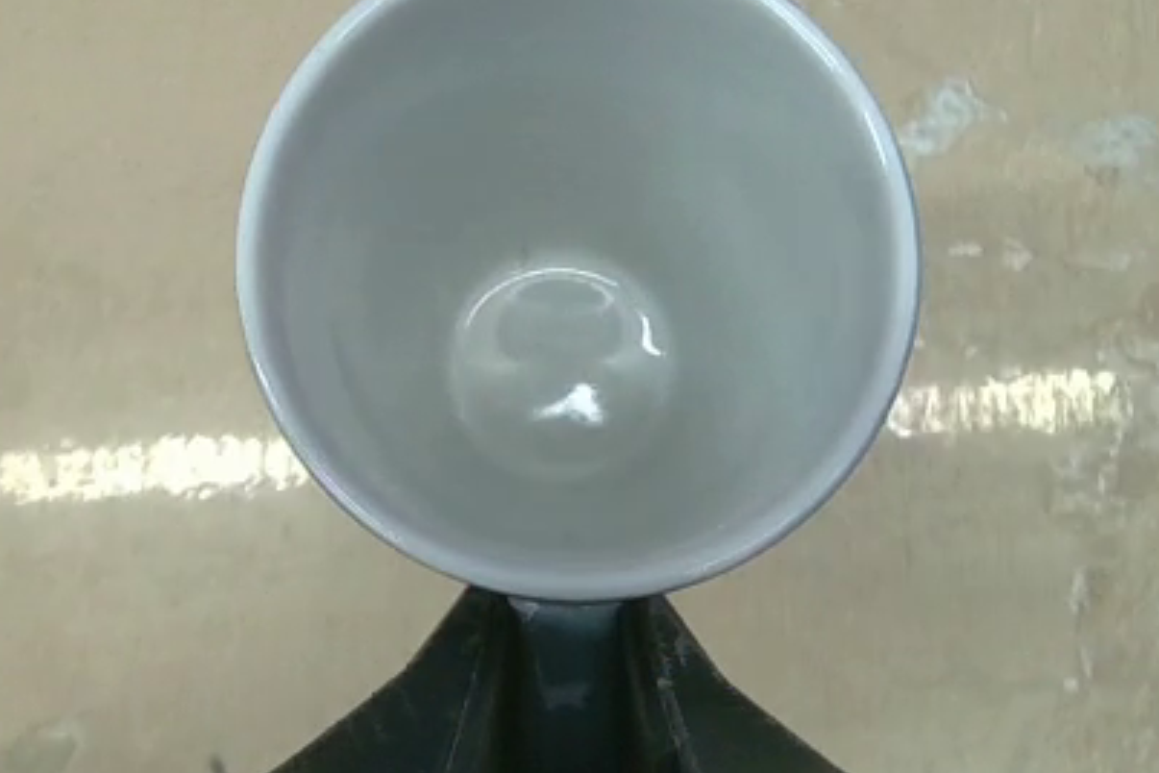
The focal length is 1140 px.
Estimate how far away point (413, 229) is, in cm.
13.0
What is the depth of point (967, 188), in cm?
23.9
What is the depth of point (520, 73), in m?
0.122
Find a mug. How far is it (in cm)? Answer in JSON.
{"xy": [578, 240], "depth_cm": 14.4}
